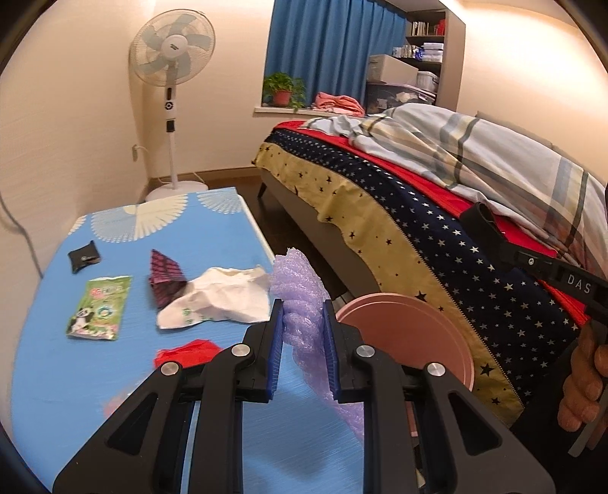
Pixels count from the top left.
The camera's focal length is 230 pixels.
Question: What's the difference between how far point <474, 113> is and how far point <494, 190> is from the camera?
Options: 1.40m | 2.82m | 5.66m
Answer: 1.40m

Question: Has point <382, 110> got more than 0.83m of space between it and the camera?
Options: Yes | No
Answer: Yes

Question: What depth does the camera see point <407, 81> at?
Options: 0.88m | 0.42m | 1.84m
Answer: 1.84m

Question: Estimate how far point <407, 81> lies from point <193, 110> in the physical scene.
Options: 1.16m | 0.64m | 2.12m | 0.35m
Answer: 2.12m

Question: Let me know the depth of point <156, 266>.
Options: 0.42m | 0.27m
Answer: 0.27m

